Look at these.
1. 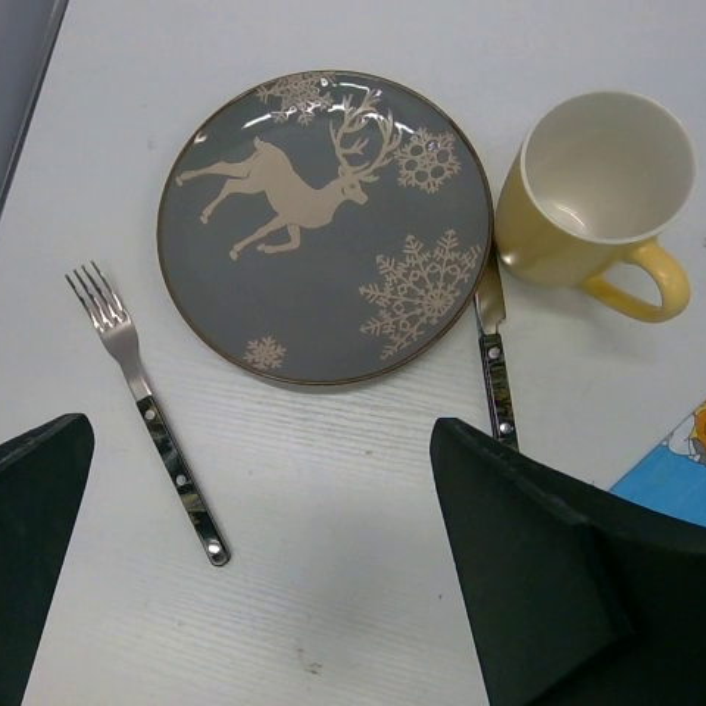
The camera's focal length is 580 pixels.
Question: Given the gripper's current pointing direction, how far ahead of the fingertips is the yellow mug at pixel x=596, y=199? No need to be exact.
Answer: 201 mm

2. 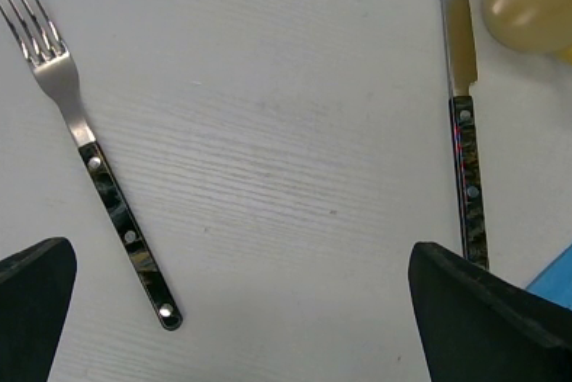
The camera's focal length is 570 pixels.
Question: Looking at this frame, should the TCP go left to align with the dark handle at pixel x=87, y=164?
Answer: Yes

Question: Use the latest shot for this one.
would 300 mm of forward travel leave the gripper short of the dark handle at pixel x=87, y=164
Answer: No

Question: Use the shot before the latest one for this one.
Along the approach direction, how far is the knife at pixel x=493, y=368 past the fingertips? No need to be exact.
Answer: 137 mm

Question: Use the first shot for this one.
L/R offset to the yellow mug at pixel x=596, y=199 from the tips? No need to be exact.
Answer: Right 186 mm

